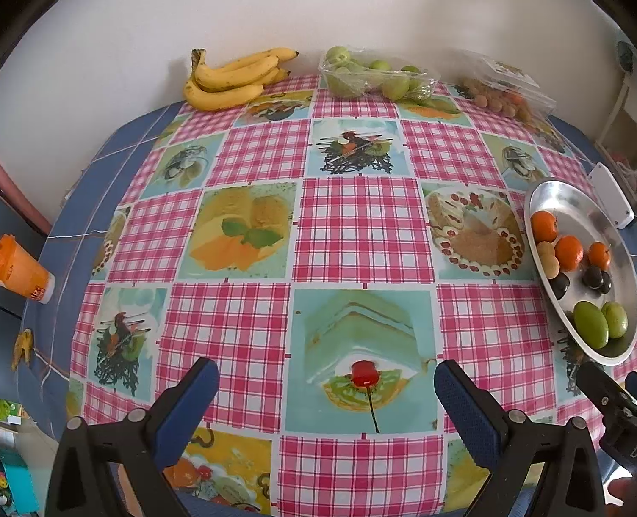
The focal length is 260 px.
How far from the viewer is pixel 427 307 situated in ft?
0.640

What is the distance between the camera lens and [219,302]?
21.6cm

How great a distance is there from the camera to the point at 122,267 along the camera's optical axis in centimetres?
25.2

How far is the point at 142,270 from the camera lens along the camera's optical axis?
24.4cm

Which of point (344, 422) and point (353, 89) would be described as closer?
point (344, 422)

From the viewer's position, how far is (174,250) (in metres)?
0.252

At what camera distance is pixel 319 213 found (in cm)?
25.1

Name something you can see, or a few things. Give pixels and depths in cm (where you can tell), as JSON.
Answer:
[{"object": "desk", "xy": [362, 231], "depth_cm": 23.7}, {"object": "orange cup", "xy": [19, 269]}]

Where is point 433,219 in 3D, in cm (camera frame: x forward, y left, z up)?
(23.6, -11.2, 4.0)

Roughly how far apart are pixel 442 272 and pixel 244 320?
17.5cm

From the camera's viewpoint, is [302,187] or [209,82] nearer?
[302,187]

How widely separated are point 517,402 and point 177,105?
74.8 cm

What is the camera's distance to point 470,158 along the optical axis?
277mm

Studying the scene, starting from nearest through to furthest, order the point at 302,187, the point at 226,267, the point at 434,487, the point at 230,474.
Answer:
the point at 434,487, the point at 230,474, the point at 226,267, the point at 302,187

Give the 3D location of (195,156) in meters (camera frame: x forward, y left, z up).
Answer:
(0.328, 0.177, 0.151)

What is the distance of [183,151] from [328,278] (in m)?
0.310

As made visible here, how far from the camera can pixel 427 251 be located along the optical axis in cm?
22.0

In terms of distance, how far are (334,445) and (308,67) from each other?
58.4 cm
